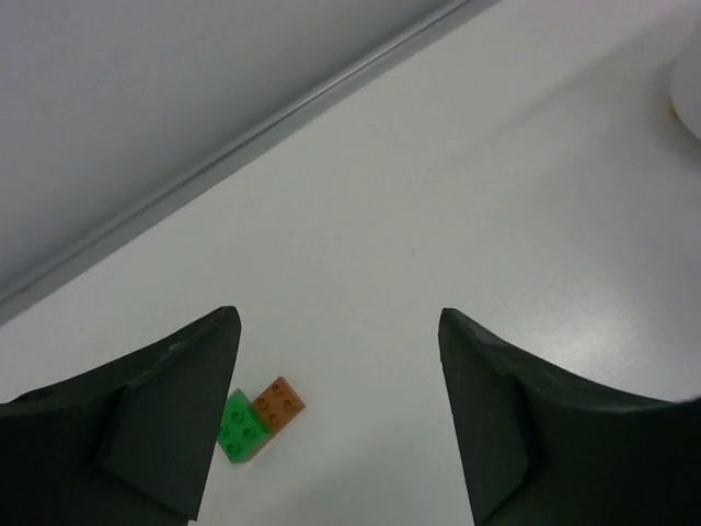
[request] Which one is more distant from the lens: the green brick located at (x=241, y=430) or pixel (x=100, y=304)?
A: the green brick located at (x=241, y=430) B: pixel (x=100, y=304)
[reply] B
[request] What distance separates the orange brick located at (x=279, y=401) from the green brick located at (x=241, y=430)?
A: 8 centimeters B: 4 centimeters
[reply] B
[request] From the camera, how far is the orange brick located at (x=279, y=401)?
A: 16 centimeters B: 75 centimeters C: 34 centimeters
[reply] C
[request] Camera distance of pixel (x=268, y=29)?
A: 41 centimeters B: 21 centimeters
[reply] A
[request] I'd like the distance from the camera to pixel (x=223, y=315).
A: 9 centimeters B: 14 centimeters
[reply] B
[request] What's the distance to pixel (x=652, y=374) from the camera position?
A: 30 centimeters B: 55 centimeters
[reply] A
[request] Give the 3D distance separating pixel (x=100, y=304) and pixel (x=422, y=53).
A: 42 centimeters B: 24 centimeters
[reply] A
